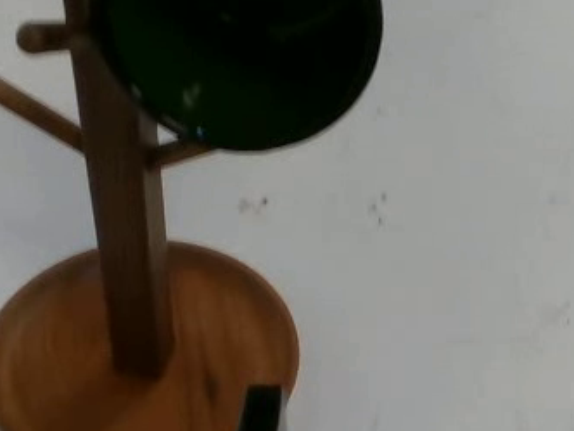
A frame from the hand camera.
- Which of the mug tree at [123, 251] and the surface at [419, 168] is at the greater distance from the camera?
- The surface at [419, 168]
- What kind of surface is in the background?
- A white surface with dark marks
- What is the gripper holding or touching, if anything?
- The gripper doesn't appear to be holding anything, though only a small dark tip that may be part of it is visible at the bottom edge.
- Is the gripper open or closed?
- It can't be determined from this photo, because too little of the gripper is in view.
